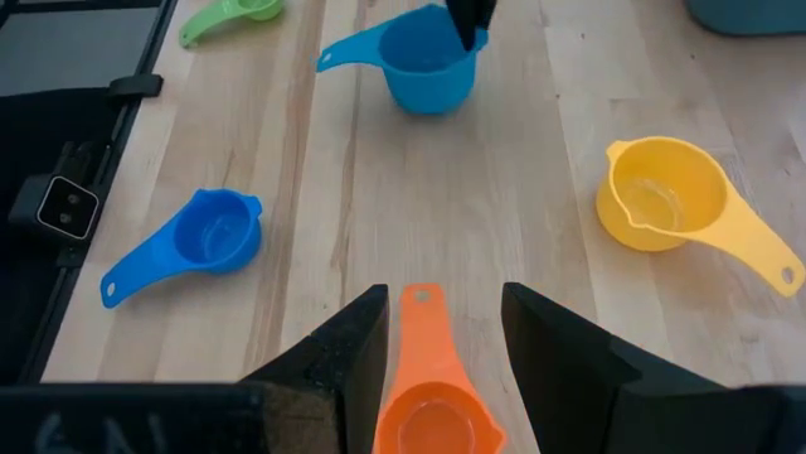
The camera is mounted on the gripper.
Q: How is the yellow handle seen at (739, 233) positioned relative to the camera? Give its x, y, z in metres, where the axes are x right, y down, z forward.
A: (0.218, 0.003, 0.262)
